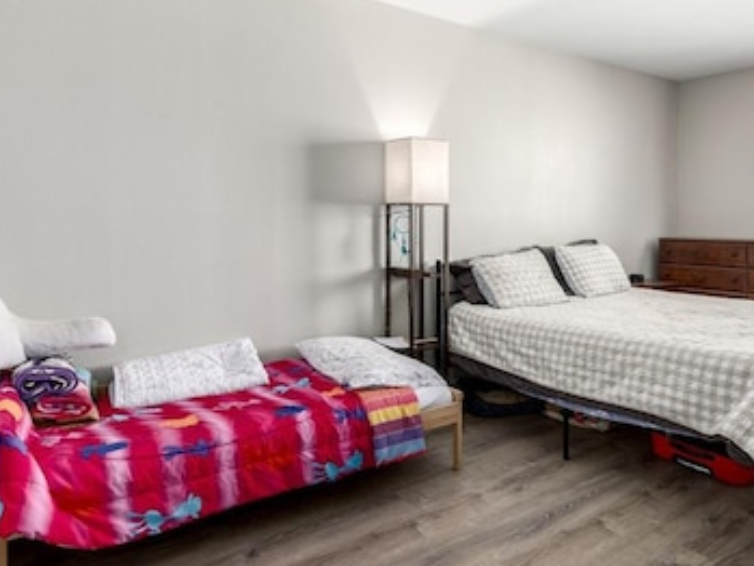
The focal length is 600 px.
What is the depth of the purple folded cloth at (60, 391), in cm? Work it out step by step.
Opposite edges: (11, 384), (91, 384)
True size ≈ 28.9 cm
Size in pixels = 91 - 11 = 80 px
Distance = focal length * true size / size in pixels = 600 * 28.9 / 80 = 216.8 cm
